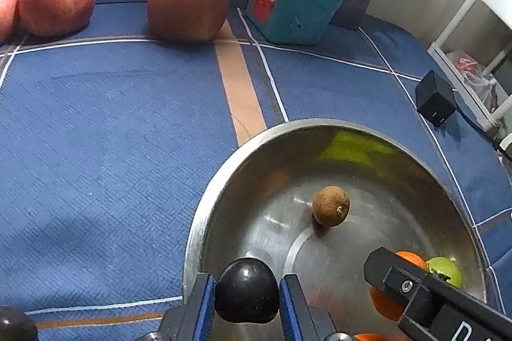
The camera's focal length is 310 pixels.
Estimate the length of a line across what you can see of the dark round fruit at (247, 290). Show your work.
Physical size ~ 2.7 cm
Opposite edges: (247, 257), (247, 322)
Size in the image = 322 - 257 = 65 px
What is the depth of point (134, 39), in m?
0.240
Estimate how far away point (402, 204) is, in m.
0.230
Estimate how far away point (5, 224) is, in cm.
14.2
